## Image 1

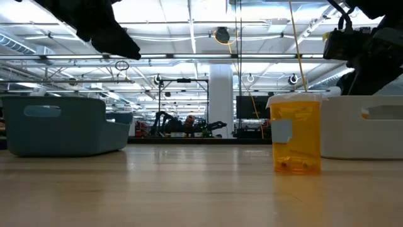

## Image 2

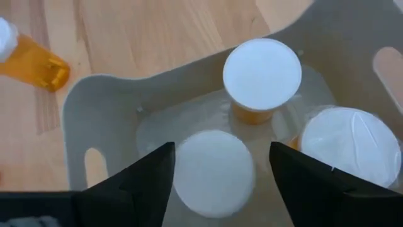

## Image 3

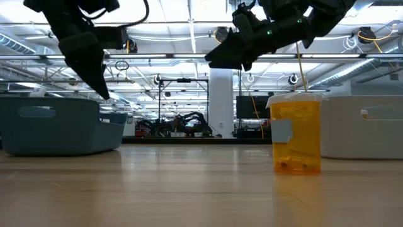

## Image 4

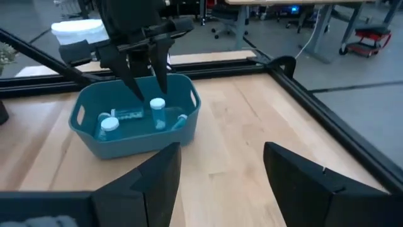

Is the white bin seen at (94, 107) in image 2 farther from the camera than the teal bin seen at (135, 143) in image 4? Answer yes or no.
No.
